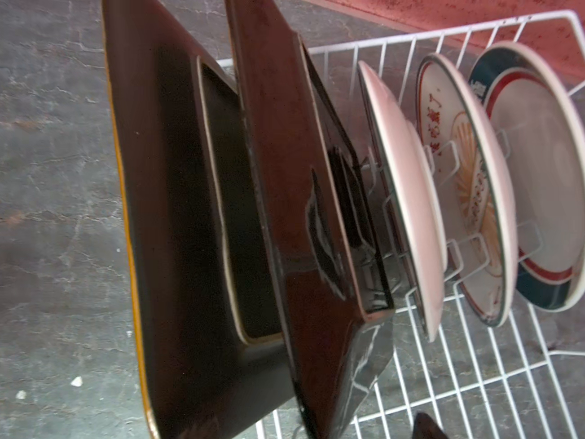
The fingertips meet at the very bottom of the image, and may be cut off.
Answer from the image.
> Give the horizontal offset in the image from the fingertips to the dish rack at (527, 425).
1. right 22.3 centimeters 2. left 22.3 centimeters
1
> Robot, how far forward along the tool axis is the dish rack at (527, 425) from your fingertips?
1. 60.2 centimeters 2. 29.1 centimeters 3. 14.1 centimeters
3
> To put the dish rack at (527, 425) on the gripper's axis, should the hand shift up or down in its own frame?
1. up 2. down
2
